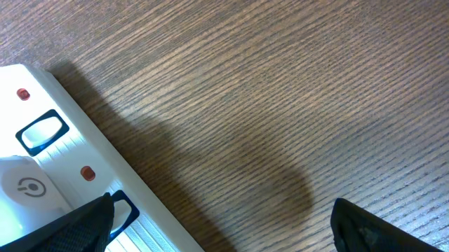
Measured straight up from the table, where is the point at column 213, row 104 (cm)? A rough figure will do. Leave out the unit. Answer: 0
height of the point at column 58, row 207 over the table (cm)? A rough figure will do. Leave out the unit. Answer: 4
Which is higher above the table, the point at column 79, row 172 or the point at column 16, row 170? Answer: point at column 16, row 170
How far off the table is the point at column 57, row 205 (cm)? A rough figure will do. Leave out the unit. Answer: 4
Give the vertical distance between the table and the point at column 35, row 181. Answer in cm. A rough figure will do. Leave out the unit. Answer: 4
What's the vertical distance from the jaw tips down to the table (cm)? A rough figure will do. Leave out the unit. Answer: 2
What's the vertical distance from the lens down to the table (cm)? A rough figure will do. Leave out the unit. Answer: 12
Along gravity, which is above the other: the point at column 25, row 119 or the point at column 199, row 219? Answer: point at column 25, row 119
